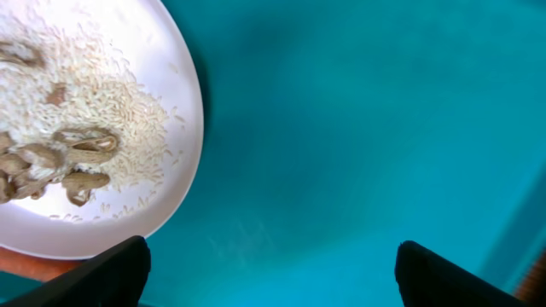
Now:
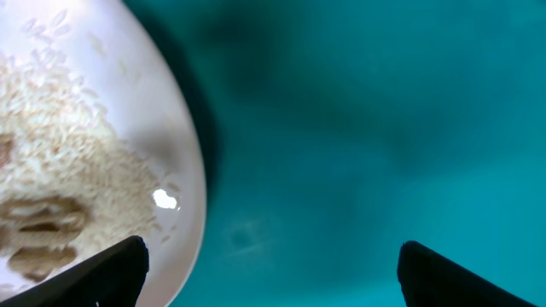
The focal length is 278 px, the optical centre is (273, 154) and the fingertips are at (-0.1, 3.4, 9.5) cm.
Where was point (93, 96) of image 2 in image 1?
[120, 53]
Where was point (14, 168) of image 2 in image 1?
[67, 105]
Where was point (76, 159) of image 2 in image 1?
[109, 99]
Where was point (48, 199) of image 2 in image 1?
[90, 128]
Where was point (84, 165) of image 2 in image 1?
[115, 103]
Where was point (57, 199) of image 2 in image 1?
[97, 128]
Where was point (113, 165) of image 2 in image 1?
[135, 103]
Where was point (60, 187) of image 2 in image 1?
[98, 119]
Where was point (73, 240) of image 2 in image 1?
[108, 162]
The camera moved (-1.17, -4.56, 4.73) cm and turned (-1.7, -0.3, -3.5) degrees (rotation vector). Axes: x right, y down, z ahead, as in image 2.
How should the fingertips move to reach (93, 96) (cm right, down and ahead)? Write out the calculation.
Same point in image 1: (120, 53)
Lens distortion: small
With the camera's turn undone = (120, 53) rotated by (1.7, 0.3, 3.5) degrees = (127, 35)
Shift in y = 35 - 96 = -61 px
Pixels from centre = 35 - 154 = -119 px
Depth = (focal length * move down - pixels from centre * move ahead) / shift = (278 * (-4.56) - (-119) * 4.73) / (-61) = (-1267.68 - (-562.87)) / (-61) = -704.81 / (-61) = 11.6 cm
Right of the camera = (x - centre x) * depth / focal length = (93 - 273) * 11.6 / 278 = -7.5 cm
Down from the camera = (y - centre y) * depth / focal length = (96 - 154) * 11.6 / 278 = -2.4 cm
Offset = (right, down, depth) - fingertips = (-7.5, -2.4, 11.6) - (-0.1, 3.4, 9.5) = (-7.4, -5.8, 2.1) cm
Between the fingers? no
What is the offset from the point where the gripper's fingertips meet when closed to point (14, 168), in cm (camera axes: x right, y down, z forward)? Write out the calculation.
Same point in image 1: (67, 105)
Lens distortion: small
With the camera's turn undone = (67, 105) rotated by (1.7, 0.3, 3.5) degrees = (72, 84)
Shift in y = 84 - 168 = -84 px
Pixels from centre = 84 - 154 = -70 px
Depth = (focal length * move down - pixels from centre * move ahead) / shift = (278 * (-4.56) - (-70) * 4.73) / (-84) = (-1267.68 - (-331.1)) / (-84) = -936.58 / (-84) = 11.1 cm
Right of the camera ≈ -10.5 cm
Down from the camera ≈ 0.6 cm
Offset = (right, down, depth) - fingertips = (-10.5, 0.6, 11.1) - (-0.1, 3.4, 9.5) = (-10.4, -2.8, 1.6) cm
Between the fingers? no
